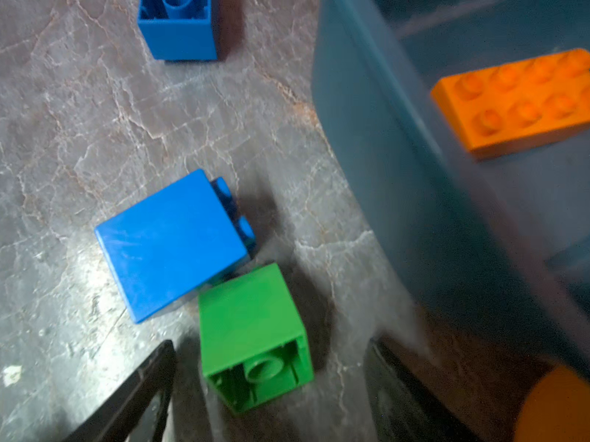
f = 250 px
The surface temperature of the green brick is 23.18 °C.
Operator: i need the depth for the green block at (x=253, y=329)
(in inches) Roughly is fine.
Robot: about 3 in
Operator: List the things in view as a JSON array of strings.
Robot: ["green toy brick", "blue toy brick", "blue toy brick", "orange toy brick", "dark blue-grey bin", "orange object at the bottom right corner", "two dark gripper fingers", "grey marbled surface"]
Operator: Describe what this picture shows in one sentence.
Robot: A gripper's dark fingers are on either side of a green toy brick on a grey marbled surface, with blue bricks nearby and a dark blue-grey bin holding an orange brick.
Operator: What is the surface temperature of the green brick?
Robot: 23.18 °C
